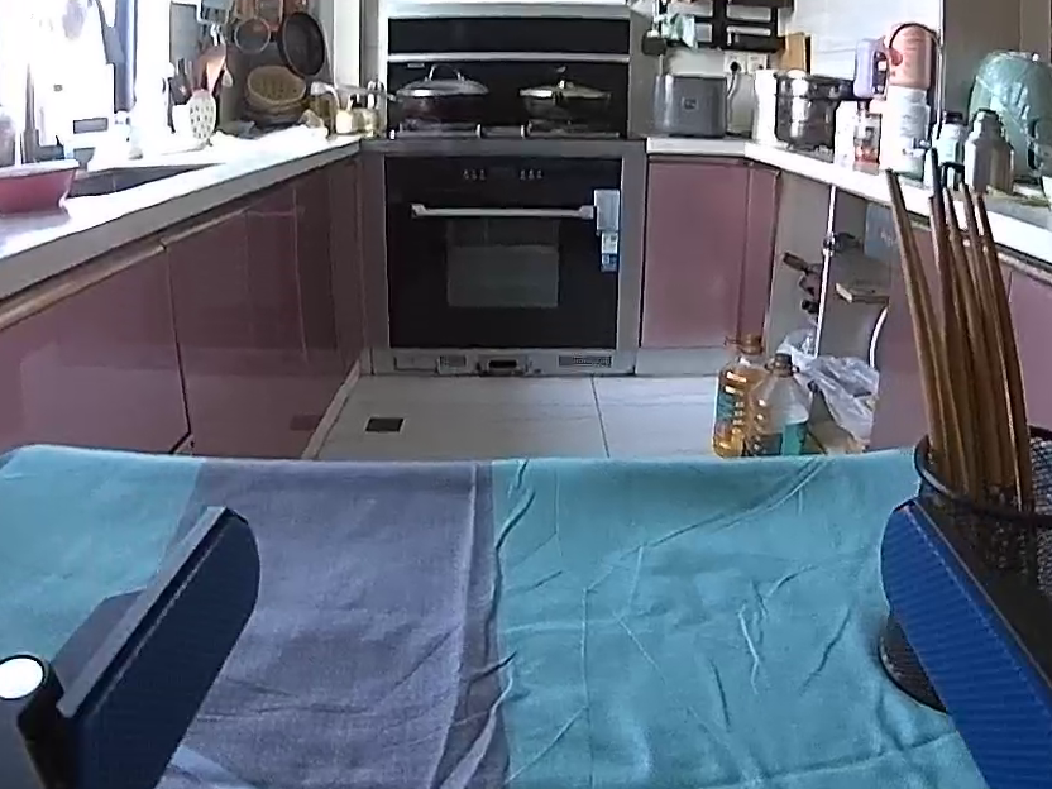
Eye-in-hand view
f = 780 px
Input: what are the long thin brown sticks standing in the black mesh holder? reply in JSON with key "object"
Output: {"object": "chopsticks"}
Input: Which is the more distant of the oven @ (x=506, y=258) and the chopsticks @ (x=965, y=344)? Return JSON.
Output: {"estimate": "oven"}
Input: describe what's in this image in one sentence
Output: A robot gripper's two blue jaws sit over a table with a teal and purple-grey cloth, with a mesh holder of chopsticks on the right and a kitchen with pinkish cabinets and a built-in oven behind.
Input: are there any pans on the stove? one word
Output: Yes
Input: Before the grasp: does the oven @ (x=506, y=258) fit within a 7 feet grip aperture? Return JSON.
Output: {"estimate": true}
